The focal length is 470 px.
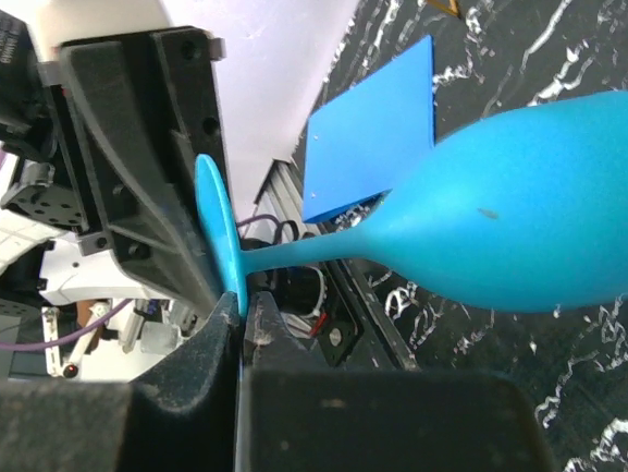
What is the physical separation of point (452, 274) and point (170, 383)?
0.382 feet

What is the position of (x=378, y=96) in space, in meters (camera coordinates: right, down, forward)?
(0.075, -0.166, 0.573)

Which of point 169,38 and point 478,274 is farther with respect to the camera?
point 169,38

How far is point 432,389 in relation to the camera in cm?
3.4

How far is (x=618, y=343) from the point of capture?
30.3cm

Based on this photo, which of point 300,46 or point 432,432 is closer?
point 432,432

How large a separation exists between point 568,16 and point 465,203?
12.08 inches

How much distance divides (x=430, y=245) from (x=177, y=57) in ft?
0.406

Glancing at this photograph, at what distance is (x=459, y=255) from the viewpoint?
16.2 cm

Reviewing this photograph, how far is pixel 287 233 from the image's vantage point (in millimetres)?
727

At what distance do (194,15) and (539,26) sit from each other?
44.9cm

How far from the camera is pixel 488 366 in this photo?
379mm

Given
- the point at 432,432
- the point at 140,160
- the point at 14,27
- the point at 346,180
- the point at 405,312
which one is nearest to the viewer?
the point at 432,432

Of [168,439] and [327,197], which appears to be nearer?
[168,439]

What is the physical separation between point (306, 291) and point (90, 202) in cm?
37.5

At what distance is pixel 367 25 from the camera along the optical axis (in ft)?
2.114

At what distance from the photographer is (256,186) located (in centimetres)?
84.0

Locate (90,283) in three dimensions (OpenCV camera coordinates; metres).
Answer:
(-0.240, 0.051, 0.486)

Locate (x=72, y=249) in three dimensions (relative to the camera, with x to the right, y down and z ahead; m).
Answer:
(-0.268, 0.014, 0.500)

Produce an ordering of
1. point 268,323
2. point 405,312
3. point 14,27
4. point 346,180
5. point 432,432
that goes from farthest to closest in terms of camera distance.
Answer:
1. point 346,180
2. point 405,312
3. point 14,27
4. point 268,323
5. point 432,432

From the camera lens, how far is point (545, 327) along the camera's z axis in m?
0.345

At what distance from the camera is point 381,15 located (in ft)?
2.022

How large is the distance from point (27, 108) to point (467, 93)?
0.373m
